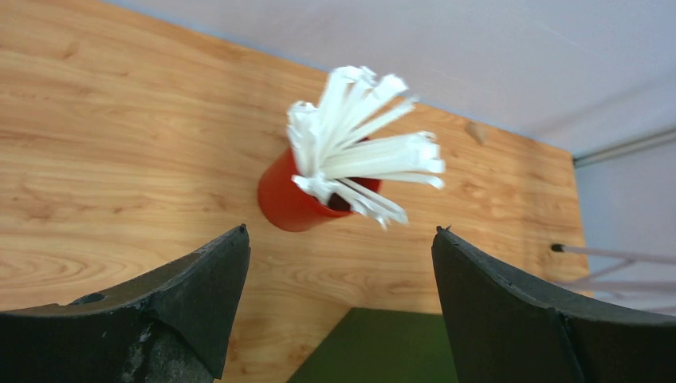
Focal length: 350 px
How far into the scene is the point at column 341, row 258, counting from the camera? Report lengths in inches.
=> 20.1
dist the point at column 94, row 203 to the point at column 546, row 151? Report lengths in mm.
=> 884
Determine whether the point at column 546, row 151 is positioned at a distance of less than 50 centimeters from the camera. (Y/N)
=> N
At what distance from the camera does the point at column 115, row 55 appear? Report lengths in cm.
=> 43.1
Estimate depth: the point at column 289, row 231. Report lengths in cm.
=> 48.3
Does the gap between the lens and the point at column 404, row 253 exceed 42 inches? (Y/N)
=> N
